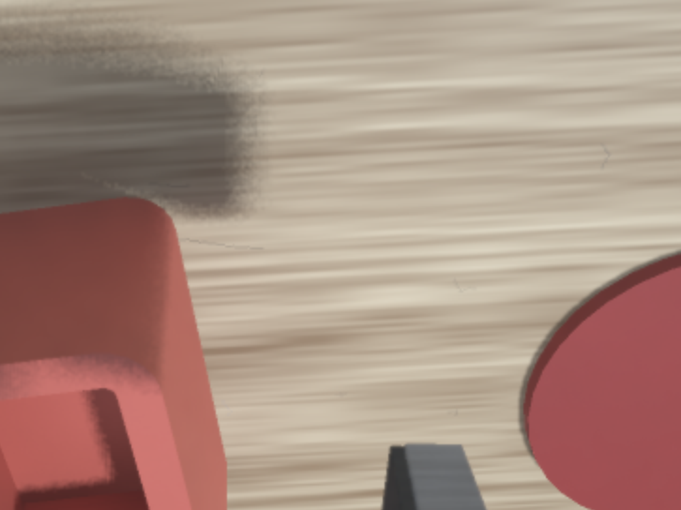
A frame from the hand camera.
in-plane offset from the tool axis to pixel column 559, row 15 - 70 mm right, then 45 mm up
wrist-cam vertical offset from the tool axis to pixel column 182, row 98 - 29 mm up
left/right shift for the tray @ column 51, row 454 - 36 mm left
